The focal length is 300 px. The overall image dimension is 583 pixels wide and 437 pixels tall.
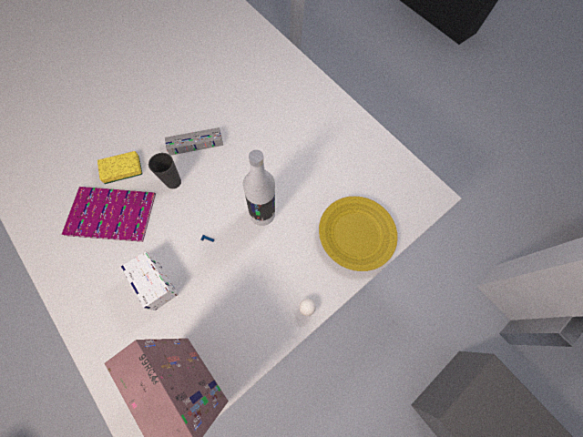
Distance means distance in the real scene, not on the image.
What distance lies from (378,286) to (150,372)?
135.6cm

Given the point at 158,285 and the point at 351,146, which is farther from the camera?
the point at 351,146

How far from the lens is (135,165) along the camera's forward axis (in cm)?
87.9

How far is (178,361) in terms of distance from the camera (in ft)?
1.87

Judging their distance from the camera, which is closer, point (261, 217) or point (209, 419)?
point (209, 419)

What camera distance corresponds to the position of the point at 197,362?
67.1cm

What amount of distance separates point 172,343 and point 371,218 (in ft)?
1.99

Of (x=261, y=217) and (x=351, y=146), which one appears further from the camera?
(x=351, y=146)

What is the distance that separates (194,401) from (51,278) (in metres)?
0.56

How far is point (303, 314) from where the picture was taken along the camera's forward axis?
747 millimetres

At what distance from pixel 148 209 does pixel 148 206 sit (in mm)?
11

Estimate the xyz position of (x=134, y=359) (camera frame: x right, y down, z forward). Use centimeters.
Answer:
(-24.0, 21.5, 45.3)

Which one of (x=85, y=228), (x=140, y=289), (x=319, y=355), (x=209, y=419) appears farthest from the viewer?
(x=319, y=355)

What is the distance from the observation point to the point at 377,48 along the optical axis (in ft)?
7.50

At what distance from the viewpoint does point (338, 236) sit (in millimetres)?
853

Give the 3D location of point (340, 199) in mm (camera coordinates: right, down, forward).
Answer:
(144, -55, 875)

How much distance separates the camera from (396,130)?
2.00 metres

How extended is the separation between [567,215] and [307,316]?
1.99 metres

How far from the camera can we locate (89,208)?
2.758 ft

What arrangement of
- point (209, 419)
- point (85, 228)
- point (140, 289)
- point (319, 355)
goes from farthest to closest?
point (319, 355)
point (85, 228)
point (140, 289)
point (209, 419)

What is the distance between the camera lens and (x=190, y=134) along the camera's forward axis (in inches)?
36.26

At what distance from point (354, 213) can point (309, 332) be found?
361 mm

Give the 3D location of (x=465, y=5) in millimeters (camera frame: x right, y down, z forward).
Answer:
(1259, -1549, 2150)
